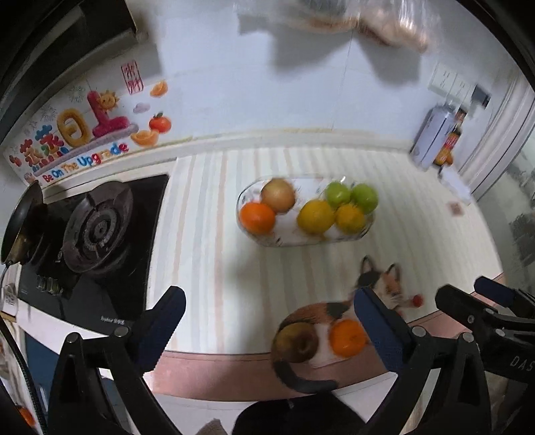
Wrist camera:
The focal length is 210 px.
With the brown fruit seen at (294,341) as the reference, the gas hob seen at (97,230) lies to the left in the picture.
Moving the yellow citrus seen at (316,215) over to the gas hob seen at (97,230) requires a horizontal shift in the frame to the left.
If the robot picked up the smaller orange-yellow citrus seen at (349,218), it would carry it to the gas hob seen at (97,230) by moving it to the left in the frame.
With respect to the orange seen at (257,218), the gas hob seen at (97,230) is positioned to the left in the frame.
